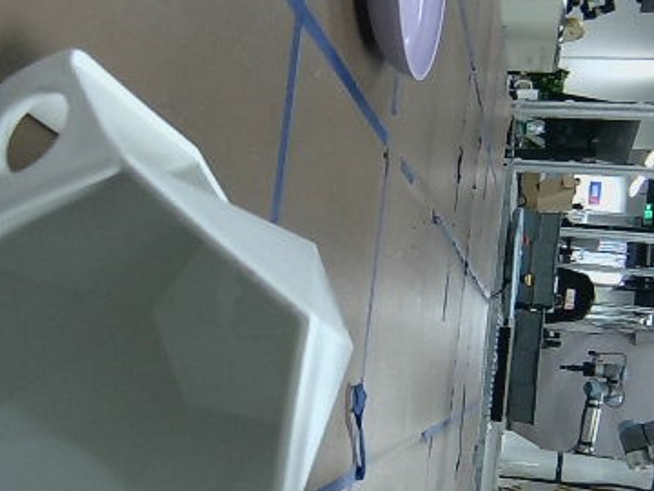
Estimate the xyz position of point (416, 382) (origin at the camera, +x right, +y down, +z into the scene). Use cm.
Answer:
(9.3, 14.3, 88.0)

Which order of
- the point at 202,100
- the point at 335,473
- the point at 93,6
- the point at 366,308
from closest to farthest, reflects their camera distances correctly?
the point at 93,6, the point at 202,100, the point at 335,473, the point at 366,308

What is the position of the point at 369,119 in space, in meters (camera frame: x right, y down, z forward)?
(0.027, -0.080, 0.538)

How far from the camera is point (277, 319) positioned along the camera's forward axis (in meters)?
0.14

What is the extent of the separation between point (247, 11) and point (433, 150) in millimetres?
531

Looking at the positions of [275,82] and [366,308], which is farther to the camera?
[366,308]

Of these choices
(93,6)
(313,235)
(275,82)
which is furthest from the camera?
(313,235)

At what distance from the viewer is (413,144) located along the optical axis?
28.18 inches

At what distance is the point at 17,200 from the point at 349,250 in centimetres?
37.4

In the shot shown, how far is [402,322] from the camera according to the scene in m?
0.75

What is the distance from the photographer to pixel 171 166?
0.23 metres

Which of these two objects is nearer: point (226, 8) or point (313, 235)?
point (226, 8)

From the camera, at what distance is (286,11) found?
0.36 meters

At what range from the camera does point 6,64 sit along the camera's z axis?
0.18 m

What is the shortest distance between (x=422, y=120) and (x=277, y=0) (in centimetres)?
41.7

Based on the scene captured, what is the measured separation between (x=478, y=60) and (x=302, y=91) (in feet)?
2.80

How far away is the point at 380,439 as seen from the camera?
68.4 centimetres

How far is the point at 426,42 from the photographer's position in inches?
23.06

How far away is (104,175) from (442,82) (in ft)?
2.44

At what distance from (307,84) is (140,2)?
0.562 feet

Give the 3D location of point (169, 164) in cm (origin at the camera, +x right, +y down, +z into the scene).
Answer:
(-4.2, -2.2, 22.4)

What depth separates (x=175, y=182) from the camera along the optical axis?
157mm
